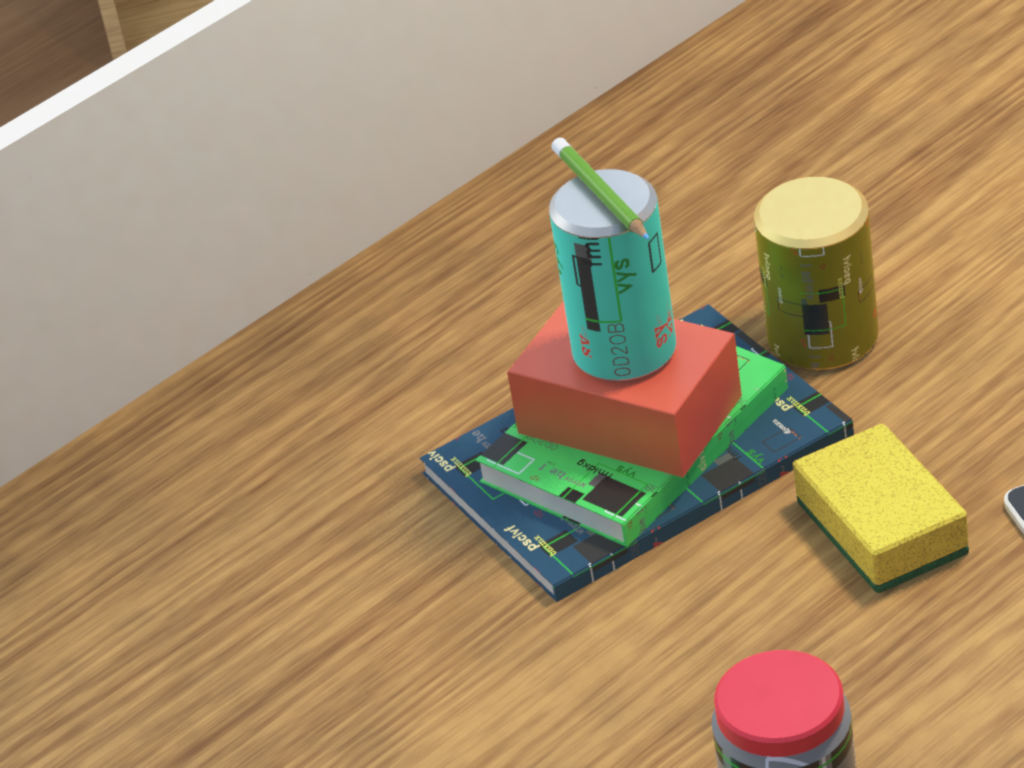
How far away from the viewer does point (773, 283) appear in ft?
7.073

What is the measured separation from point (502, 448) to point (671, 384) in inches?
4.98

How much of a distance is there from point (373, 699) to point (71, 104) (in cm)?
43.2

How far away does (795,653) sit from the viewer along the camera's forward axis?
6.103 feet

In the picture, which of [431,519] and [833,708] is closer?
[833,708]

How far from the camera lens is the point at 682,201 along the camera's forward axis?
2.351m

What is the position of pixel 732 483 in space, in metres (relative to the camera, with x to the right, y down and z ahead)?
(0.139, 0.063, 2.097)

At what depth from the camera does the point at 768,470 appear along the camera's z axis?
6.911 ft

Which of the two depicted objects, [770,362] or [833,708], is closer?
[833,708]

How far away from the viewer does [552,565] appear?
206.2 cm

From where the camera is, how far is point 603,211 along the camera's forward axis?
2.008 meters

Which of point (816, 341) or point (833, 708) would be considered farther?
point (816, 341)

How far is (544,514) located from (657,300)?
160mm

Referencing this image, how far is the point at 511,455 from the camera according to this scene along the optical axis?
6.944 feet

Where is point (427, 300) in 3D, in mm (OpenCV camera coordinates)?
(-59, -58, 2305)

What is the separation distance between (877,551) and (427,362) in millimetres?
391

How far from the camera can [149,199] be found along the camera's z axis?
2.198 metres
